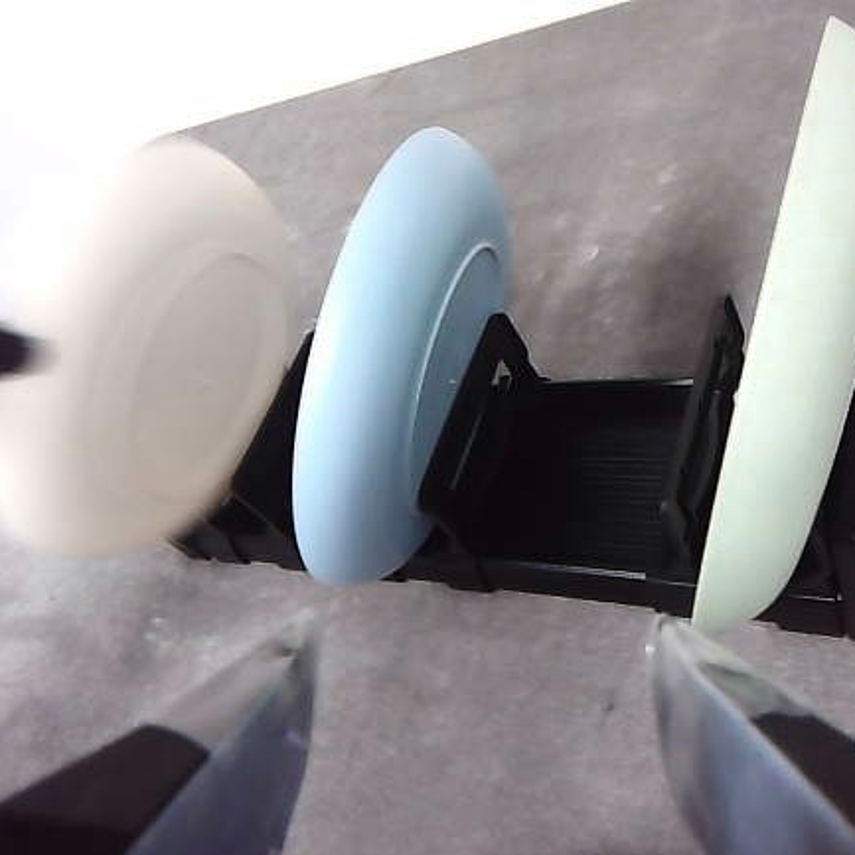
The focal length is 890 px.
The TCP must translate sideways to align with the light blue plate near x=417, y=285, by 2.4 cm left.
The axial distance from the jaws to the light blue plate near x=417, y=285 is 19.7 cm.
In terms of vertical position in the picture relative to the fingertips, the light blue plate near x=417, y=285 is further up.
